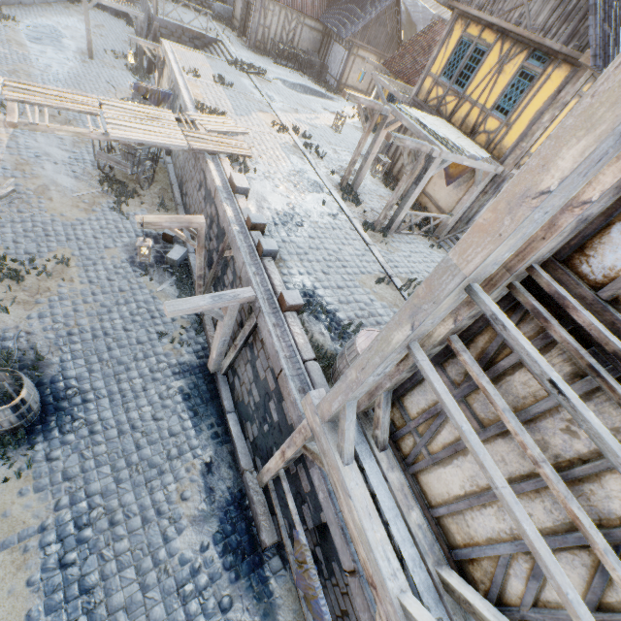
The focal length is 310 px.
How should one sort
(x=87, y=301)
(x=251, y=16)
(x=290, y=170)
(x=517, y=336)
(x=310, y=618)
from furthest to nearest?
(x=251, y=16), (x=290, y=170), (x=87, y=301), (x=310, y=618), (x=517, y=336)

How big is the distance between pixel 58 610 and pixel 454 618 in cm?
591

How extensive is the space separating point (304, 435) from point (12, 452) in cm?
611

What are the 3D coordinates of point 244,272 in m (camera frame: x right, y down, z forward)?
(-1.57, -0.90, 7.32)

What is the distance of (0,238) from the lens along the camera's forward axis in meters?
9.18

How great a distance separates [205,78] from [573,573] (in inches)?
762

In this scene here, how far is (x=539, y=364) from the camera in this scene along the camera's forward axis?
2.00 m

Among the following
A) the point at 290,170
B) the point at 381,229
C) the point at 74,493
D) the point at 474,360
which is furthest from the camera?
the point at 290,170

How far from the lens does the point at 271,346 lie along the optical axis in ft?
20.3

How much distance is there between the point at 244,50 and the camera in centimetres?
2081

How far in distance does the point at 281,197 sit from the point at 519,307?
27.7ft

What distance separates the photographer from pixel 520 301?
8.62 feet

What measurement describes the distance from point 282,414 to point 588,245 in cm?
534

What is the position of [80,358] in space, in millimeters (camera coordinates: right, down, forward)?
(-5798, 1208, 7812)

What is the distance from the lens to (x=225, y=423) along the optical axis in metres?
7.91

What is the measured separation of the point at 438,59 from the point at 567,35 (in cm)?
480

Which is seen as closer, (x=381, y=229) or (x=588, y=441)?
(x=588, y=441)

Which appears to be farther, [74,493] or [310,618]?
[74,493]

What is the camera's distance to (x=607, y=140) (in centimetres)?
160

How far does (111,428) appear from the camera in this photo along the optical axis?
7035 mm

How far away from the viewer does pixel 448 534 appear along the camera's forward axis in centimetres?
376

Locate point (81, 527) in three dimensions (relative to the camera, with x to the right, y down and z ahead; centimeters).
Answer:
(-421, 400, 572)

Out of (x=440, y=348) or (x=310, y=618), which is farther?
(x=310, y=618)
